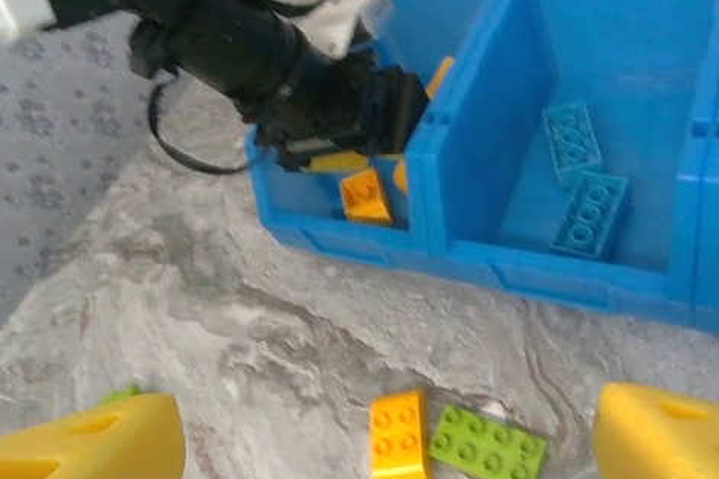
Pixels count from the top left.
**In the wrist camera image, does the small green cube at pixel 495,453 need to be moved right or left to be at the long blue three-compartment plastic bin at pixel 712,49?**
right

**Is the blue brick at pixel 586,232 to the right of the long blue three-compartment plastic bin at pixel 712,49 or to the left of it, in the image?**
left

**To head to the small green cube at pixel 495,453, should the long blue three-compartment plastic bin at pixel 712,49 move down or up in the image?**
down

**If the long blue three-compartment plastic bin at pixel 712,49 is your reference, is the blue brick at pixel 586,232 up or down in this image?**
down

